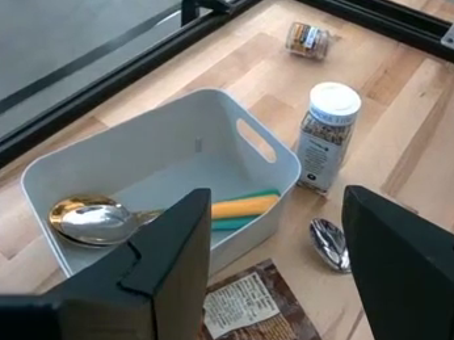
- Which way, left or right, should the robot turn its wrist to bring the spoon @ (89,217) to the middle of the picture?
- Left
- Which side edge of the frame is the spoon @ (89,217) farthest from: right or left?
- Right
